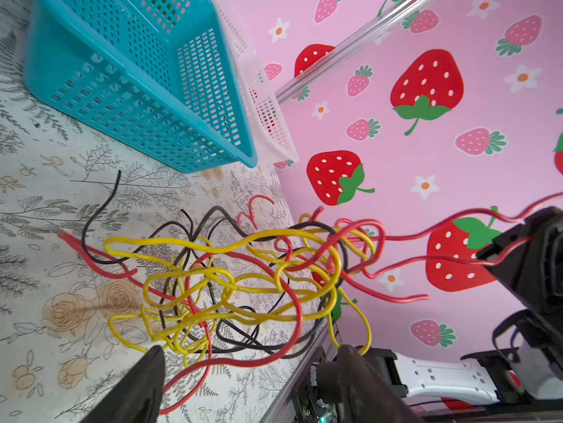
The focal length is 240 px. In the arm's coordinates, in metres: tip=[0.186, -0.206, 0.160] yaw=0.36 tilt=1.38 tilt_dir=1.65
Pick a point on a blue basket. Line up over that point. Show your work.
Blue basket: at (130, 65)
Going straight down, the gripper lands at: (62, 404)
Offset right in the image ≈ -0.093 m, ignoring height (the point only appears right of the landing spot because of the viewpoint)
Offset up in the image ≈ 0.167 m
Image right, in the arm's axes = (cos(yaw), sin(yaw)) = (cos(0.36), sin(0.36)) = (0.936, 0.352)
Image up, in the arm's axes = (-sin(yaw), cos(yaw)) = (-0.352, 0.936)
Move = offset right × image right + offset up × image up = -0.093 × (0.936, 0.352) + 0.167 × (-0.352, 0.936) = (-0.146, 0.124) m
Goal = tip + move = (0.186, -0.206) + (-0.146, 0.124) = (0.040, -0.082) m
Length of the move = √((-0.146)² + 0.124²) = 0.192 m
Lined up already (within 0.02 m)? 0.192 ≥ 0.02, so no
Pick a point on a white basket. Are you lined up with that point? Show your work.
White basket: at (275, 148)
Going straight down, the gripper lands at: (62, 404)
Offset right in the image ≈ 0.150 m
Offset up in the image ≈ 0.407 m
Image right, in the arm's axes = (cos(yaw), sin(yaw)) = (cos(0.36), sin(0.36)) = (0.936, 0.352)
Image up, in the arm's axes = (-sin(yaw), cos(yaw)) = (-0.352, 0.936)
Move = offset right × image right + offset up × image up = 0.150 × (0.936, 0.352) + 0.407 × (-0.352, 0.936) = (-0.003, 0.434) m
Goal = tip + move = (0.186, -0.206) + (-0.003, 0.434) = (0.183, 0.228) m
Length of the move = √((-0.003)² + 0.434²) = 0.434 m
Lined up (within 0.02 m)? 0.434 ≥ 0.02, so no
